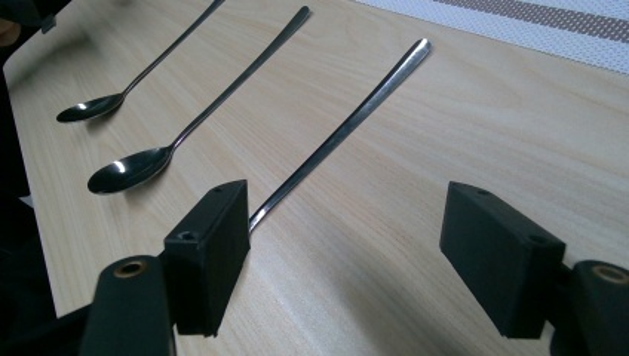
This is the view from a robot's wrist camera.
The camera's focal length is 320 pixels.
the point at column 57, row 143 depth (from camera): 28.0 centimetres
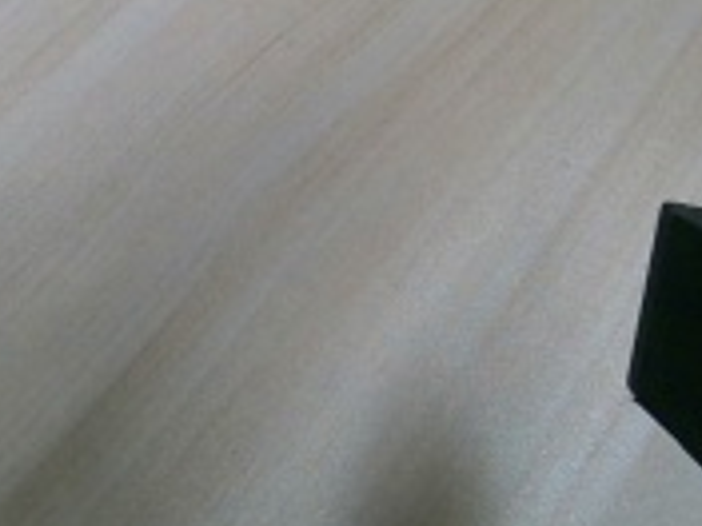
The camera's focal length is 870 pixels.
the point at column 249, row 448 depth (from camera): 12.6 centimetres
